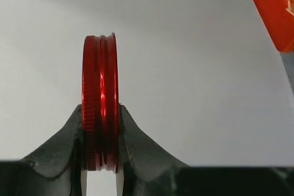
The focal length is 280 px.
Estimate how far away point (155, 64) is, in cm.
69.3
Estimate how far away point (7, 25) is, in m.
0.771
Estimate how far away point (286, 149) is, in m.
0.617
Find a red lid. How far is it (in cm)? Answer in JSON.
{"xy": [101, 94], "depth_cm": 10.2}
